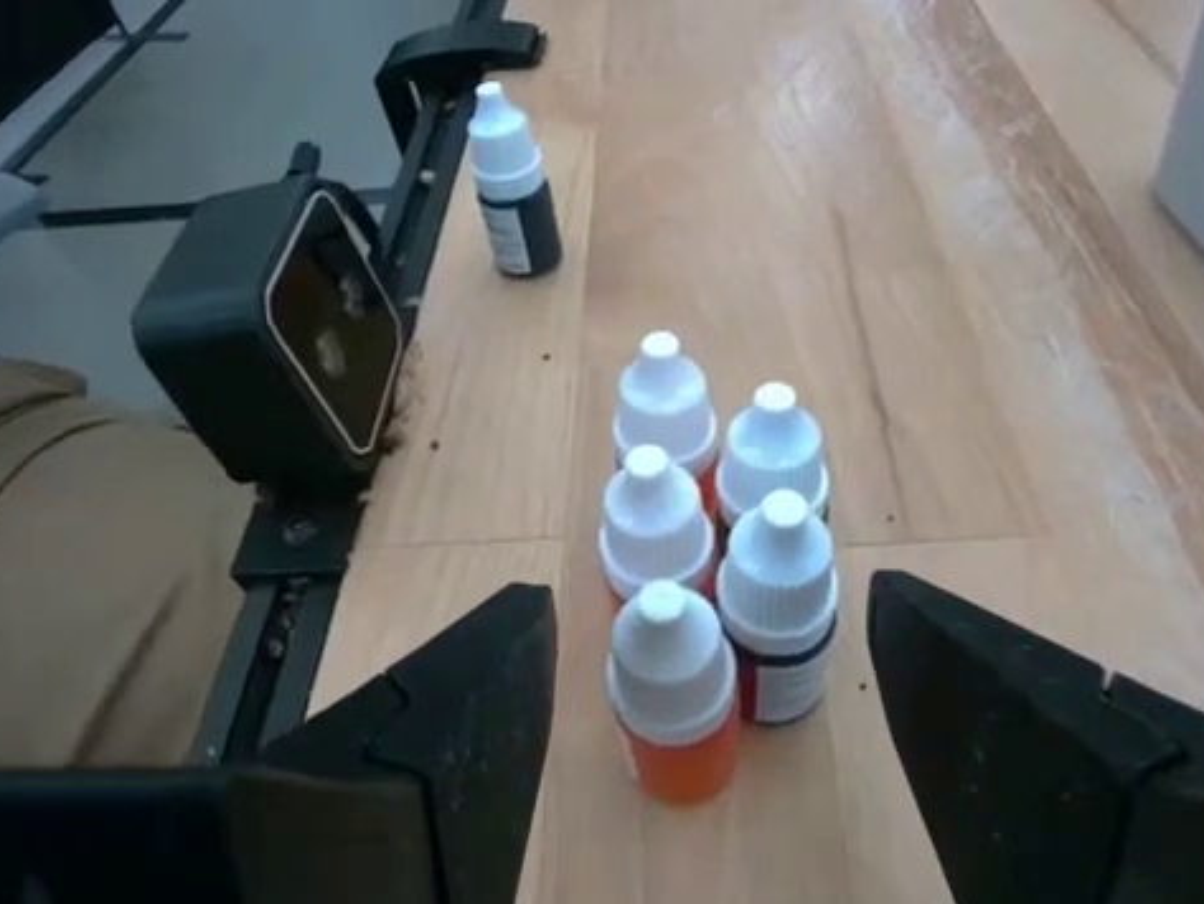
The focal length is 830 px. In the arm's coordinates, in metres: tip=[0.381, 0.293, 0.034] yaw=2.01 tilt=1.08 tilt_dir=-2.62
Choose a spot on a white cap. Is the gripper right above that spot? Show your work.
White cap: at (669, 671)
Spot straight below the gripper: (718, 616)
Offset right in the picture ≈ -0.006 m
Offset up in the picture ≈ -0.009 m
Picture right, in the arm's axes = (cos(yaw), sin(yaw)) = (cos(2.01), sin(2.01)) = (-0.425, 0.905)
Picture up, in the arm's axes = (-sin(yaw), cos(yaw)) = (-0.905, -0.425)
Move = offset right · picture right + offset up · picture up = -0.006 · (-0.425, 0.905) + (-0.009) · (-0.905, -0.425) = (0.011, -0.002) m
New position = tip + move = (0.381, 0.293) + (0.011, -0.002) = (0.392, 0.291) m
Length of the move = √(0.011² + (-0.002)²) = 0.011 m
Lined up (within 0.02 m)? 0.011 < 0.02, so yes
